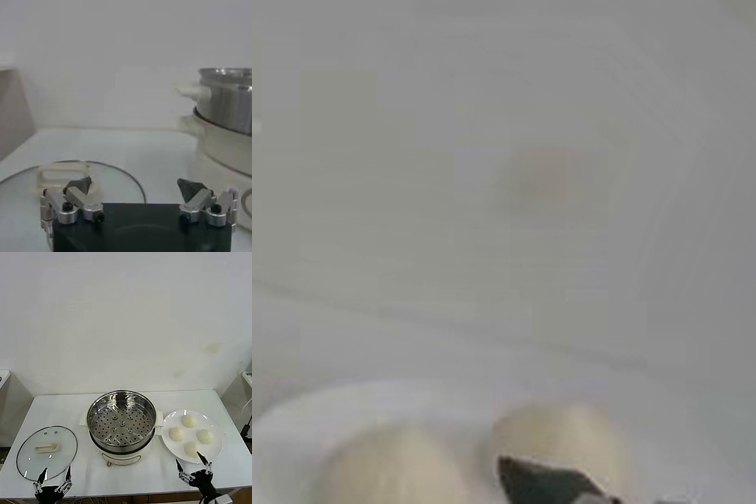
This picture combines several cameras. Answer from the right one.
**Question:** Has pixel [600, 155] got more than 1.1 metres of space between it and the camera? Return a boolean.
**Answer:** false

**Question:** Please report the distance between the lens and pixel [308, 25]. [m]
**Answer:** ~0.665 metres

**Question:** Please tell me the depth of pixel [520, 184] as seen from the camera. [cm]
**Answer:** ~68.1 centimetres

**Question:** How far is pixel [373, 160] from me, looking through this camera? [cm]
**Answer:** ~67.3 centimetres

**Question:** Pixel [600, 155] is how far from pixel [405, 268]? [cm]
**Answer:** ~18.3 centimetres

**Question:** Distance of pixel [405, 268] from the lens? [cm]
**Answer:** ~68.8 centimetres

